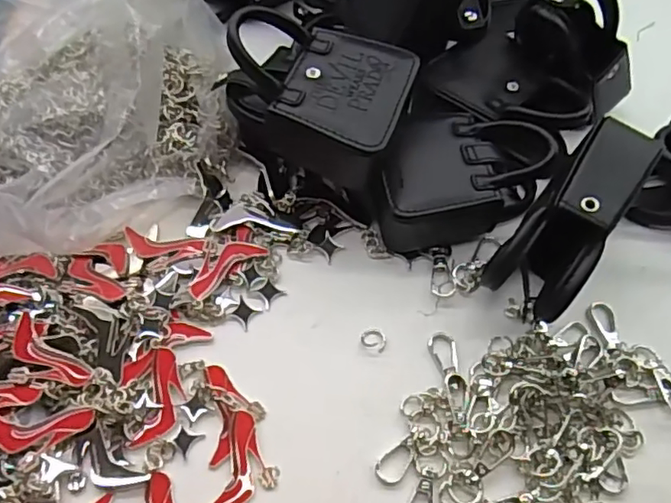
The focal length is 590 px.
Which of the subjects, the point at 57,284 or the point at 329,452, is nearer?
the point at 329,452

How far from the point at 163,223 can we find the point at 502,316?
0.192m

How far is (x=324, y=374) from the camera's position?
0.294m

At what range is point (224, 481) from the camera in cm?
26.4

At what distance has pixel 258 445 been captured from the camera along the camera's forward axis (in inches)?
10.72

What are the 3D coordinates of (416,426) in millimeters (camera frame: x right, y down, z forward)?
(38, 83, 281)

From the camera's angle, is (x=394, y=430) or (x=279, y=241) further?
(x=279, y=241)

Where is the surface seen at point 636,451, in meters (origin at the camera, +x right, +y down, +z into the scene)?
(0.142, 0.094, 0.280)

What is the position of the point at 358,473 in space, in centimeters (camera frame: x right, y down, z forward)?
(1.1, 10.1, 27.0)

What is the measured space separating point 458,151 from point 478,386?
0.127 meters

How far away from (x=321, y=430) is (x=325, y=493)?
1.09 inches

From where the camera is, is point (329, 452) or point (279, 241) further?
point (279, 241)

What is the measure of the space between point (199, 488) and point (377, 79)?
0.213m

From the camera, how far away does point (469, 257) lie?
13.09 inches

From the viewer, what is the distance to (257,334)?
303mm

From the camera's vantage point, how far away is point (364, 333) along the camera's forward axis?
30.6 cm

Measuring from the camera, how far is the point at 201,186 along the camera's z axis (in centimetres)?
33.2

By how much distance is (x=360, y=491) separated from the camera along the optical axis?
26.6 centimetres

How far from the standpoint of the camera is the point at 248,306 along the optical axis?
0.307 meters

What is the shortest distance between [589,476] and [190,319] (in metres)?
0.203

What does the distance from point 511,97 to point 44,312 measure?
0.932 ft
